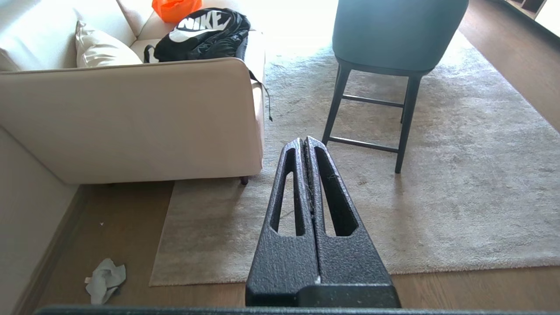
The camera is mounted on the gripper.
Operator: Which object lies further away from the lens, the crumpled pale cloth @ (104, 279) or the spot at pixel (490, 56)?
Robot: The spot at pixel (490, 56) lies farther out.
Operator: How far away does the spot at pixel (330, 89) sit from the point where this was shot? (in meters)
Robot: Looks like 1.745 meters.
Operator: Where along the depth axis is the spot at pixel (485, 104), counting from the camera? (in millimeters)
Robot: Roughly 1612 millimeters from the viewpoint.
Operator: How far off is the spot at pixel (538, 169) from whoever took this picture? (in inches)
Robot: I'd estimate 52.1 inches.
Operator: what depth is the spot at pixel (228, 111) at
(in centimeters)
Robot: Its depth is about 91.5 centimeters.
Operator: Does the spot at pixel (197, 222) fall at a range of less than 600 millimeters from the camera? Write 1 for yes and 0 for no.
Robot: 0
